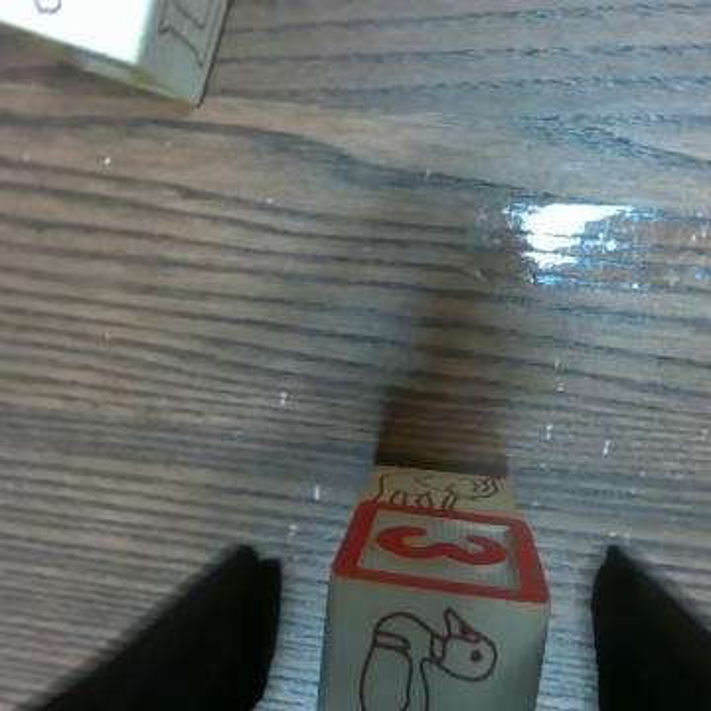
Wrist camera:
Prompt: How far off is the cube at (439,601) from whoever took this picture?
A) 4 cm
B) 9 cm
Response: B

